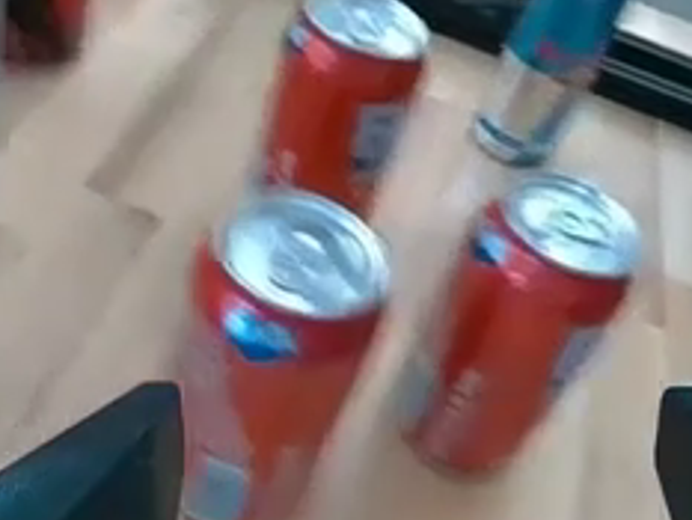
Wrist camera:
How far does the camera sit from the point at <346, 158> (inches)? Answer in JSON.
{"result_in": 16.9}
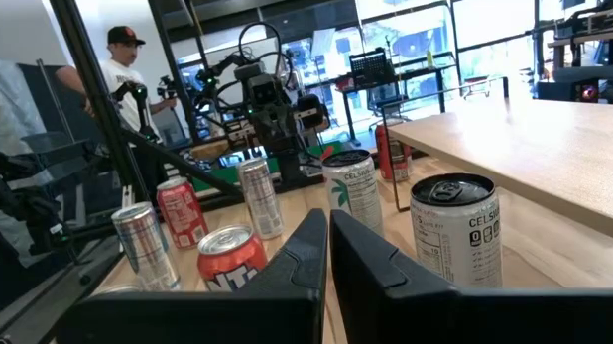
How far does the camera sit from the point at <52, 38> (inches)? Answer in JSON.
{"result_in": 104.1}
